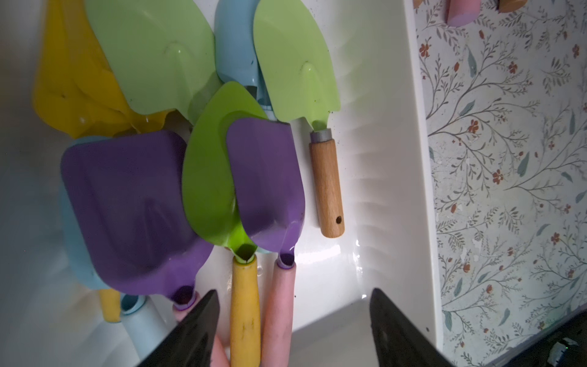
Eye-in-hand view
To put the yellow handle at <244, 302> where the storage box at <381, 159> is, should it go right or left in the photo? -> Right
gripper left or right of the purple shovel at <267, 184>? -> Right
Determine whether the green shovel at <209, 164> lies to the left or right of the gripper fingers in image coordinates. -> Left
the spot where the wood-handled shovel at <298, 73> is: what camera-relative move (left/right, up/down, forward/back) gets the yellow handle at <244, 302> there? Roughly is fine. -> 38 mm to the right; 154 mm up; 9 mm forward
